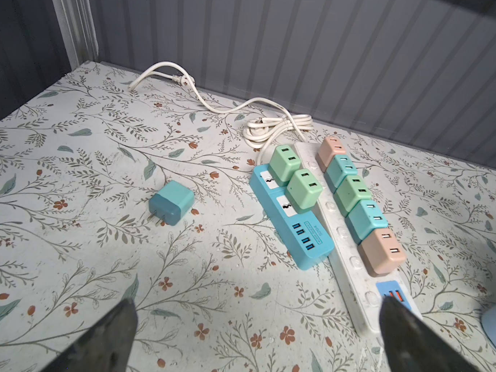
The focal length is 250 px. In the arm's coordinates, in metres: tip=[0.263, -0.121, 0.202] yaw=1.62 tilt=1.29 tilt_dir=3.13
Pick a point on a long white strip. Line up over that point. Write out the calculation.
Long white strip: pixel (342, 252)
Where the gripper would land: below the image
Error right in the image ~ 0.156 m
Error up in the image ~ 0.133 m
Image right, in the arm's axes = (cos(yaw), sin(yaw)) = (cos(1.62), sin(1.62)) = (-0.049, 0.999)
Image up, in the arm's axes = (-sin(yaw), cos(yaw)) = (-0.999, -0.049)
Move = error right * image right + error up * image up = 0.156 * (-0.049, 0.999) + 0.133 * (-0.999, -0.049) = (-0.141, 0.149) m
Goal = tip + move = (0.263, -0.121) + (-0.141, 0.149) = (0.122, 0.028) m
Distance to move = sqrt((-0.141)**2 + 0.149**2) = 0.205 m
Lined up before the move (within 0.02 m)? 0.205 >= 0.02, so no
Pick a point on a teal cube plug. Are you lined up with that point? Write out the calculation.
Teal cube plug: pixel (171, 203)
Where the gripper would land: below the image
Error right in the image ~ -0.072 m
Error up in the image ~ 0.171 m
Image right, in the arm's axes = (cos(yaw), sin(yaw)) = (cos(1.62), sin(1.62)) = (-0.049, 0.999)
Image up, in the arm's axes = (-sin(yaw), cos(yaw)) = (-0.999, -0.049)
Move = error right * image right + error up * image up = -0.072 * (-0.049, 0.999) + 0.171 * (-0.999, -0.049) = (-0.167, -0.080) m
Goal = tip + move = (0.263, -0.121) + (-0.167, -0.080) = (0.096, -0.201) m
Distance to move = sqrt((-0.167)**2 + (-0.080)**2) = 0.185 m
Lined up (within 0.02 m)? 0.185 >= 0.02, so no
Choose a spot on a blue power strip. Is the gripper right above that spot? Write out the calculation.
Blue power strip: pixel (301, 241)
Where the gripper would land: below the image
Error right in the image ~ 0.099 m
Error up in the image ~ 0.140 m
Image right, in the arm's axes = (cos(yaw), sin(yaw)) = (cos(1.62), sin(1.62)) = (-0.049, 0.999)
Image up, in the arm's axes = (-sin(yaw), cos(yaw)) = (-0.999, -0.049)
Move = error right * image right + error up * image up = 0.099 * (-0.049, 0.999) + 0.140 * (-0.999, -0.049) = (-0.145, 0.092) m
Goal = tip + move = (0.263, -0.121) + (-0.145, 0.092) = (0.118, -0.029) m
Distance to move = sqrt((-0.145)**2 + 0.092**2) = 0.172 m
Lined up (within 0.02 m)? 0.172 >= 0.02, so no
